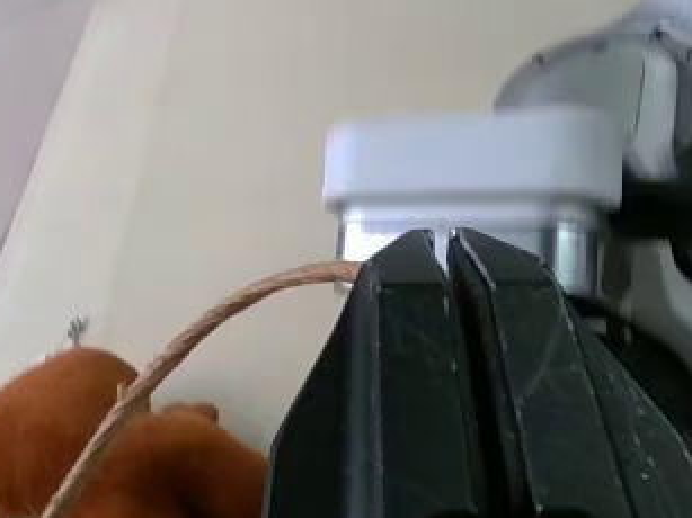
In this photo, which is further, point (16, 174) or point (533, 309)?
point (16, 174)

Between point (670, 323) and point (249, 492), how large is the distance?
143 mm

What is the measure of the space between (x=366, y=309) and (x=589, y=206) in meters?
0.084

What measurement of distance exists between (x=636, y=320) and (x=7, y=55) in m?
0.490

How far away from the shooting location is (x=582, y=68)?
0.728 ft

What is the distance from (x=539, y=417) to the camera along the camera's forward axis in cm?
6.5

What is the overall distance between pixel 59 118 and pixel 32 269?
12.6 centimetres

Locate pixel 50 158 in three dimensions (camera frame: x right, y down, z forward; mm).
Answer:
(-155, -53, 470)

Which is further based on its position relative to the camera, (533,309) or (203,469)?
(203,469)

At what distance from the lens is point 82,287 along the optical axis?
39.1 cm

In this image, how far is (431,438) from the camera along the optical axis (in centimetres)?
6.4

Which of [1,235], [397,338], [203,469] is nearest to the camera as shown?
[397,338]

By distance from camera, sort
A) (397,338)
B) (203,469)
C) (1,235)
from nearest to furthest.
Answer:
(397,338) → (203,469) → (1,235)

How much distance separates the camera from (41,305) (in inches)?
15.20

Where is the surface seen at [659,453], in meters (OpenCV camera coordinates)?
(0.023, 0.014, 0.065)

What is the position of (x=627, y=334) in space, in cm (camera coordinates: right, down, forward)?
(5.8, 1.6, 18.5)

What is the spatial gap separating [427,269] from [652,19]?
179mm

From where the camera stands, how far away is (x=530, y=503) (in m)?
0.061

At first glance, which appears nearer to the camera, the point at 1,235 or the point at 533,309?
the point at 533,309

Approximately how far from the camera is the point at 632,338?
188 millimetres

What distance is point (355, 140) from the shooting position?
0.532 feet

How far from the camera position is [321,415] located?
0.071 meters

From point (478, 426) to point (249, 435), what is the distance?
25.7 centimetres
